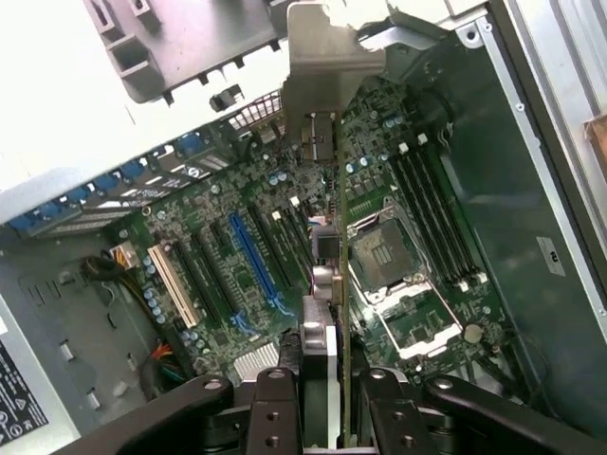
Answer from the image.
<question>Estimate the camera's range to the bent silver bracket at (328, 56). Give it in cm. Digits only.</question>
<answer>10</answer>
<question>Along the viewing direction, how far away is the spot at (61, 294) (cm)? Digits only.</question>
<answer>27</answer>
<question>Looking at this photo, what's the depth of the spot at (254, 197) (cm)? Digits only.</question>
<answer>37</answer>
